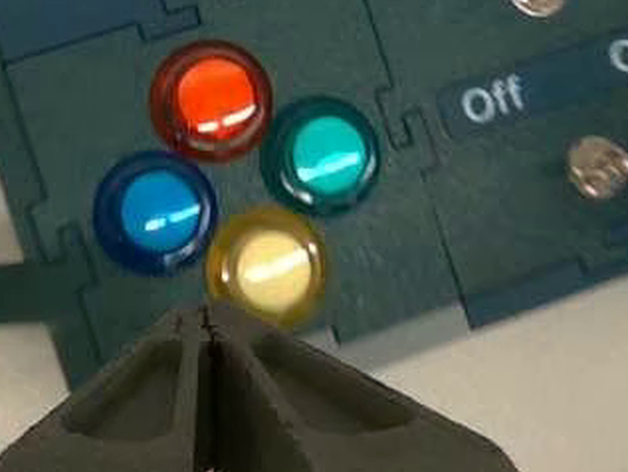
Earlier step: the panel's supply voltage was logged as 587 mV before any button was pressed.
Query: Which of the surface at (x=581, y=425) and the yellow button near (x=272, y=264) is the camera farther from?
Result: The surface at (x=581, y=425).
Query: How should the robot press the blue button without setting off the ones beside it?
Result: Keep the fingers closed, line the tips up over the middle of the blue button, and push straight down gently.
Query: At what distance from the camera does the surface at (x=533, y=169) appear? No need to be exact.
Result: ~247mm.
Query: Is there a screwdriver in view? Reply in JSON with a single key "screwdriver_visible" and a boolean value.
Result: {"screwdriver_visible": false}
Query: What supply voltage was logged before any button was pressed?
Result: The logged supply voltage was 587 mV.
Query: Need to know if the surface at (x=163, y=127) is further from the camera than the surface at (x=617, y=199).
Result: No.
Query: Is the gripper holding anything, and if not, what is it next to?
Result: The gripper doesn't appear to be holding anything; its closed tips are right by the edge of the yellow button.
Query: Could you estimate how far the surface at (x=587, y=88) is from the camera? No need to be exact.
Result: ~251mm.
